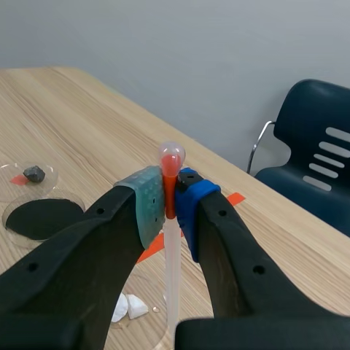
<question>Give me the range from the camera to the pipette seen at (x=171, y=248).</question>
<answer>13.4 cm.</answer>
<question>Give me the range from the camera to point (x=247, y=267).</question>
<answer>6.5 cm.</answer>
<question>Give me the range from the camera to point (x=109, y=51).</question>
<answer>103.4 cm.</answer>
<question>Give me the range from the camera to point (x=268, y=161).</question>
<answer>118.7 cm.</answer>
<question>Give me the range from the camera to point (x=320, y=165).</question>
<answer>102.6 cm.</answer>
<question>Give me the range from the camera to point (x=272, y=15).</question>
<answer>88.9 cm.</answer>
